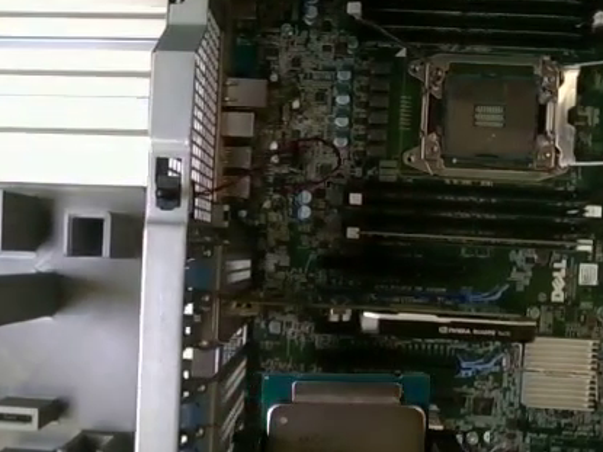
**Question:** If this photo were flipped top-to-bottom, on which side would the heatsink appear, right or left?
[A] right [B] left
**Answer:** [A]

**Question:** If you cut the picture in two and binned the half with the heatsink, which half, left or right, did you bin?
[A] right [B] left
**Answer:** [A]

